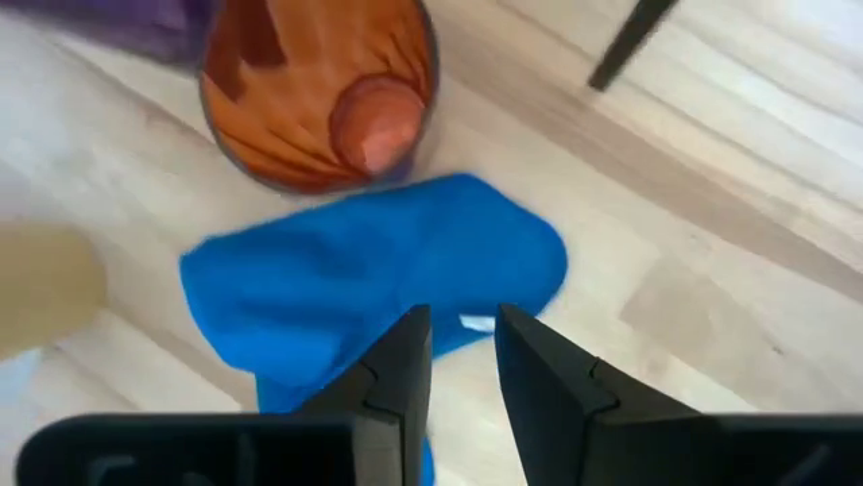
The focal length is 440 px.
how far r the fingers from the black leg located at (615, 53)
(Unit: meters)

around 0.156 m

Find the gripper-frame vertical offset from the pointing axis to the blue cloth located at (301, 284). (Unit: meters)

down 0.053 m

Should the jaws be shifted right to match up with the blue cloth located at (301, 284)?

nope

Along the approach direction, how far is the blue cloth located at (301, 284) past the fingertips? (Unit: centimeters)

around 12.9 cm

